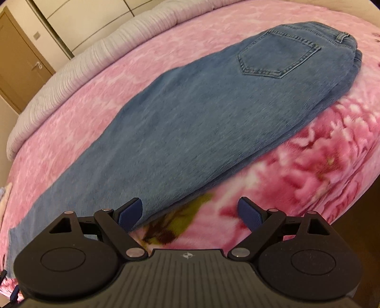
Estimate the true distance between the pink flowered blanket seen at x=308, y=165 and the back pocket seen at x=278, y=56.
176 millimetres
Estimate the true distance between the white ribbed cover seen at x=71, y=71 and the point at x=146, y=181.
967 millimetres
Estimate the true distance between the point at x=190, y=196 and the point at x=102, y=94.
518 millimetres
Estimate the true distance between the point at x=78, y=161 and the point at x=69, y=170.
29 millimetres
